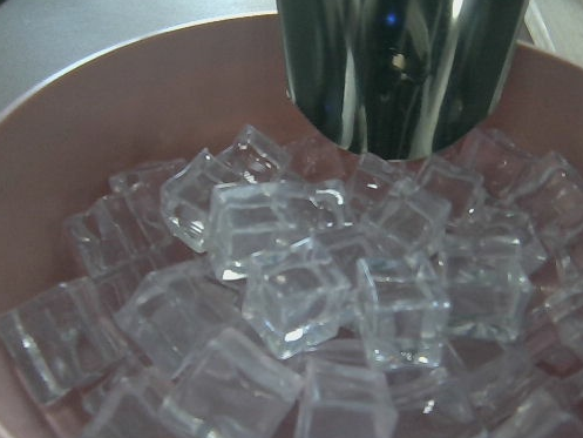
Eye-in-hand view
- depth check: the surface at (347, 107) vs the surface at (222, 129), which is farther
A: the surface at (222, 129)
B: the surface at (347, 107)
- A
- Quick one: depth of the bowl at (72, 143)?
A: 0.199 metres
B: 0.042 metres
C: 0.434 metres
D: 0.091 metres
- A
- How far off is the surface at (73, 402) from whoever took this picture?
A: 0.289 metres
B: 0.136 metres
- B
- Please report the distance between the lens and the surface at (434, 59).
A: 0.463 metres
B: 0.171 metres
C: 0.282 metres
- B
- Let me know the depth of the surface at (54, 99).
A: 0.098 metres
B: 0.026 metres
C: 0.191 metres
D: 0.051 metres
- C
